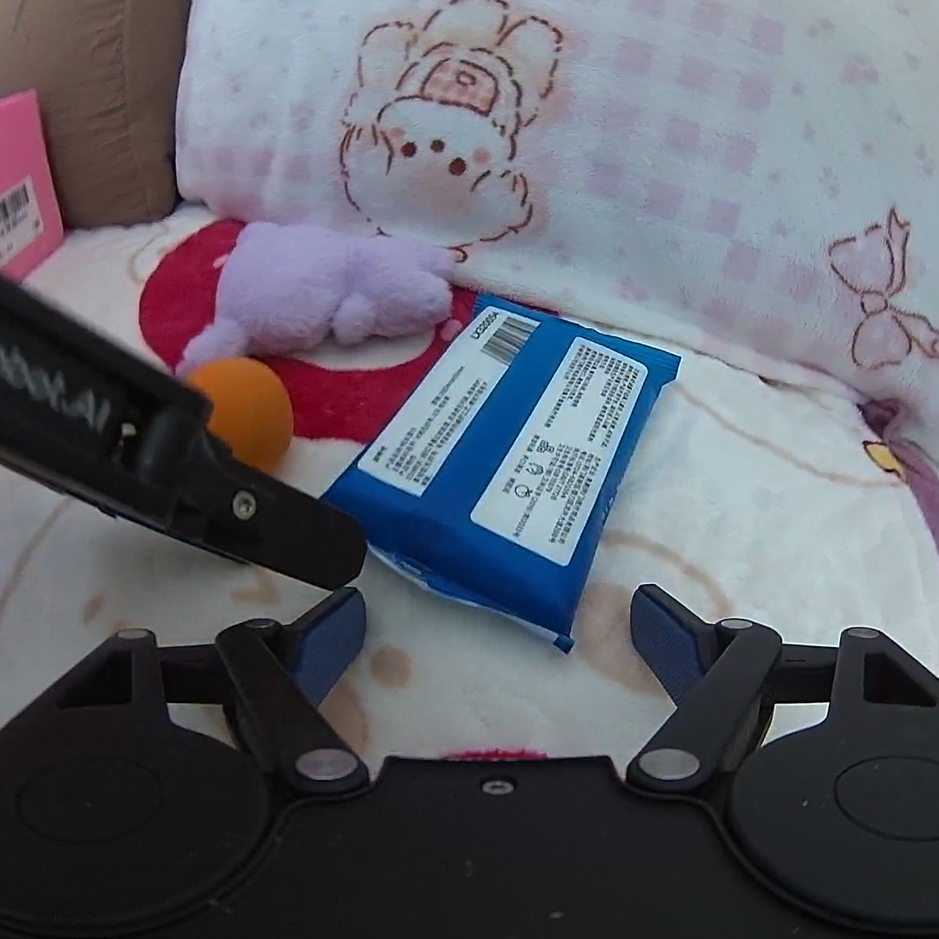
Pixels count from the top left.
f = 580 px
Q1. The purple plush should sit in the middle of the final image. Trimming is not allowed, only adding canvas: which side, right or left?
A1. left

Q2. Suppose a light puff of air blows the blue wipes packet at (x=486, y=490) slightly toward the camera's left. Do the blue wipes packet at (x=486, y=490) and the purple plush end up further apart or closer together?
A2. closer together

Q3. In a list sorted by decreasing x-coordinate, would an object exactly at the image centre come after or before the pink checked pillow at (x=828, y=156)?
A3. after

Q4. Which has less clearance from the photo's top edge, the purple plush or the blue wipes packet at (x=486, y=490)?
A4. the purple plush

